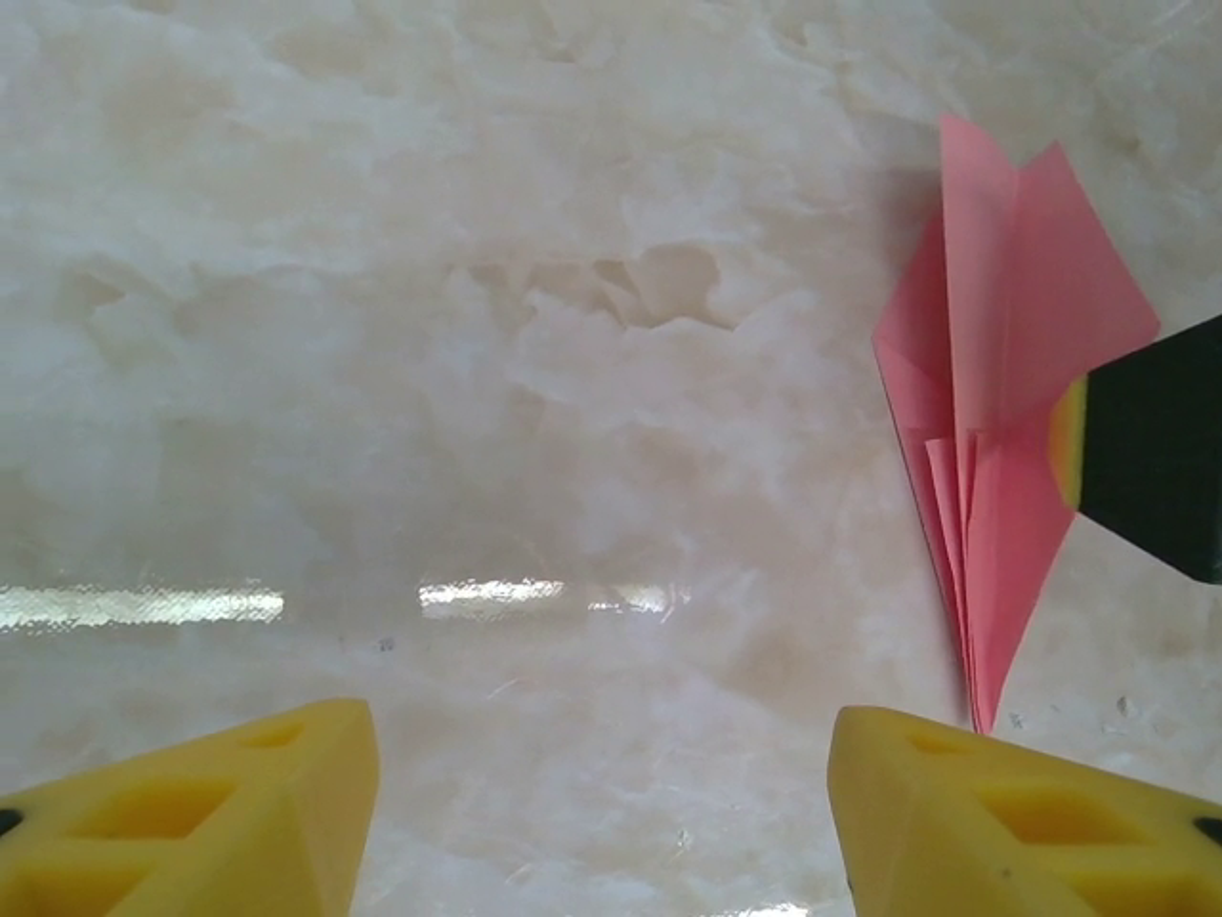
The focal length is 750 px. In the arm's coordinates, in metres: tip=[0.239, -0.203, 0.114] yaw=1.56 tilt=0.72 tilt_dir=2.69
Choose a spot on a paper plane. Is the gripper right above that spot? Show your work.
Paper plane: at (993, 363)
Going straight down, the gripper lands at: (457, 667)
Error right in the image ≈ 0.174 m
Error up in the image ≈ 0.098 m
Image right, in the arm's axes = (cos(yaw), sin(yaw)) = (cos(1.56), sin(1.56)) = (0.011, 1.000)
Image up, in the arm's axes = (-sin(yaw), cos(yaw)) = (-1.000, 0.011)
Move = error right × image right + error up × image up = 0.174 × (0.011, 1.000) + 0.098 × (-1.000, 0.011) = (-0.096, 0.175) m
Target = tip + move = (0.239, -0.203) + (-0.096, 0.175) = (0.143, -0.028) m
Length of the move = √((-0.096)² + 0.175²) = 0.200 m
Lined up (within 0.02 m)? 0.200 ≥ 0.02, so no
